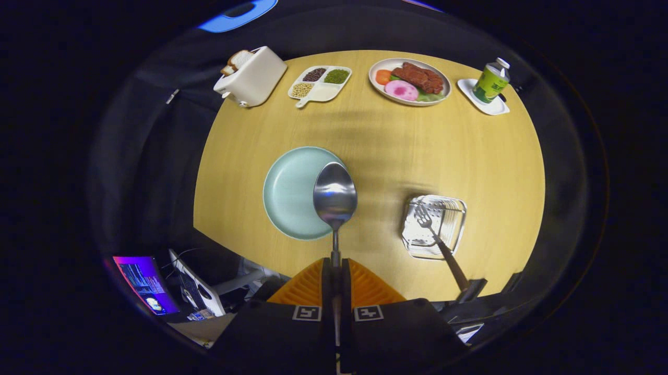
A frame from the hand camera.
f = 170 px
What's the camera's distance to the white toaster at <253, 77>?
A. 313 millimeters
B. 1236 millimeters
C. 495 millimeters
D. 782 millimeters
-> A
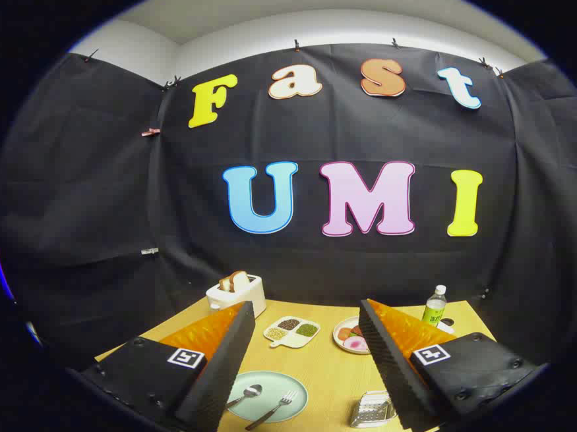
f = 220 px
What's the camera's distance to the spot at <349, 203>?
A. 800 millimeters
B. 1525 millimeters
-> A
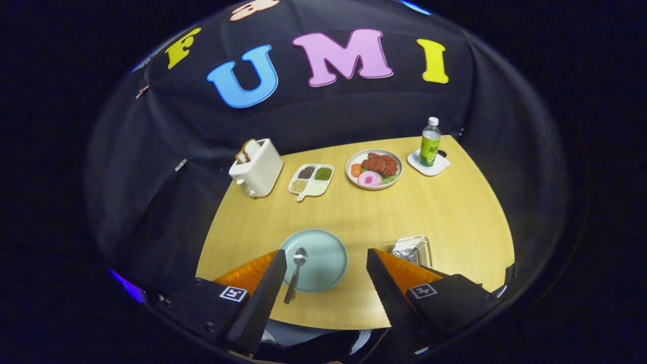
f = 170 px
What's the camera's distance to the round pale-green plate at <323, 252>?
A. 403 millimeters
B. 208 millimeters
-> A
